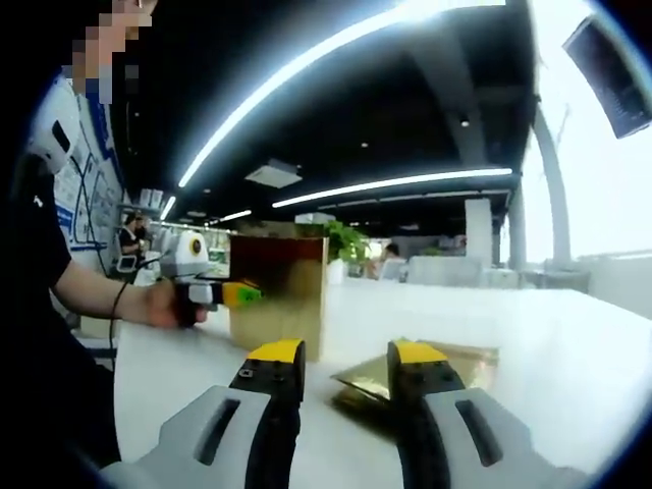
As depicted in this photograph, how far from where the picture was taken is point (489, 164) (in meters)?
3.387

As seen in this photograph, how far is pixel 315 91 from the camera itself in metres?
2.211

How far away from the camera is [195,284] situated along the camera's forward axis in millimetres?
224

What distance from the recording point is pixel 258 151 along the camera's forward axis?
3.542 meters

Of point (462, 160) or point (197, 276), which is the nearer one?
point (197, 276)

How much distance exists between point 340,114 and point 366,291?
2.720 metres

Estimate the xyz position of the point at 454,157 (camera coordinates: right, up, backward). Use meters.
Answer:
(2.054, 1.598, -3.376)

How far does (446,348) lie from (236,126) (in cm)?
372.8

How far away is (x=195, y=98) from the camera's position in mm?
1961

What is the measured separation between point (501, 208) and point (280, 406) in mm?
6674

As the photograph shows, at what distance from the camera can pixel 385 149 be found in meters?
3.455

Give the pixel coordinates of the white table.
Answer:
(571, 346)

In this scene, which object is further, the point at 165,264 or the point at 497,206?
the point at 497,206

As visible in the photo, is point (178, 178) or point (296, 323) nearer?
point (296, 323)

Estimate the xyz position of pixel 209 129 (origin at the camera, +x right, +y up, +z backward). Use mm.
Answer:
(-2211, 1893, -2708)

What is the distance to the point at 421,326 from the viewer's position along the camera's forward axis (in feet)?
1.306

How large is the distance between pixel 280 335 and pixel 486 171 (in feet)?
15.310

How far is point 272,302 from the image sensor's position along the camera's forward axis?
0.248 m

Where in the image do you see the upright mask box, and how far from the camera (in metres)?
(277, 293), 0.248 metres
